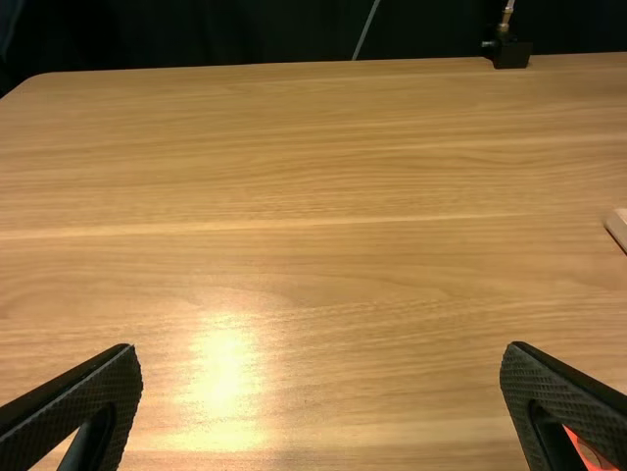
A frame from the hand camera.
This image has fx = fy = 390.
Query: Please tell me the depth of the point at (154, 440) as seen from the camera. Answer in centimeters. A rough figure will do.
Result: 19 centimeters from the camera.
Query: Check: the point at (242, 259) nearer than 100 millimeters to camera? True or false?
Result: false
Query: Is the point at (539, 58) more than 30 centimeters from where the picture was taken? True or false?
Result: true
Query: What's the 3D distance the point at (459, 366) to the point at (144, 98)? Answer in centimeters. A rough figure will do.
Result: They're about 48 centimeters apart.
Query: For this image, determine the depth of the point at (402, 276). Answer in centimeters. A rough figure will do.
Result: The point at (402, 276) sits about 27 centimeters away.
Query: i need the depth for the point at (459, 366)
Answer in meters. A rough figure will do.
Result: About 0.22 meters from the camera.
